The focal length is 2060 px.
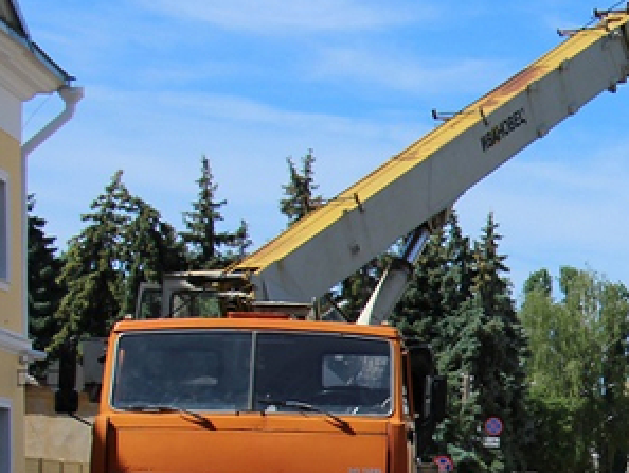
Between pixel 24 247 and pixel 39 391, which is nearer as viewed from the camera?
pixel 24 247

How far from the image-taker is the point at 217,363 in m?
14.9

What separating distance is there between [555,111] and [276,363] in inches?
332

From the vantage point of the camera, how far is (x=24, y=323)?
3690cm

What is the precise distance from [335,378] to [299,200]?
46.8 m

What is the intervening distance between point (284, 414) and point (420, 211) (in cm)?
579

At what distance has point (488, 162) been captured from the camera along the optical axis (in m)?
21.1

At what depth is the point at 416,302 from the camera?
6652cm

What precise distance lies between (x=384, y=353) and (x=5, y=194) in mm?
21178

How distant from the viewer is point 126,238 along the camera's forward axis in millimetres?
61326

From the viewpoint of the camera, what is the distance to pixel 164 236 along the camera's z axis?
6152 cm

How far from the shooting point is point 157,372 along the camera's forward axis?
48.8 ft

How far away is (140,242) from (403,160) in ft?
136

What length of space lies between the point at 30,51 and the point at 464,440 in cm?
3195

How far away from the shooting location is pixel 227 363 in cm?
1488

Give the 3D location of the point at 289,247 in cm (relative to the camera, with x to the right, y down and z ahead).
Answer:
(-22, 9, 1811)

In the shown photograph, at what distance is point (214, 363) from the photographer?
48.8ft

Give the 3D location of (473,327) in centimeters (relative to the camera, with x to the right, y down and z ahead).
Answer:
(506, 290, 6539)

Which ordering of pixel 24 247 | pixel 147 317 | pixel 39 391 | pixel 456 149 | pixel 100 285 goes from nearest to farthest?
pixel 147 317 → pixel 456 149 → pixel 24 247 → pixel 39 391 → pixel 100 285

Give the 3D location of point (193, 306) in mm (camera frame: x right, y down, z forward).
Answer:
(-987, 573, 16891)

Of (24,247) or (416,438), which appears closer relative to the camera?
(416,438)

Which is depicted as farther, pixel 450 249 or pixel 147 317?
pixel 450 249

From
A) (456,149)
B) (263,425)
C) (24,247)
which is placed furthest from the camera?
(24,247)
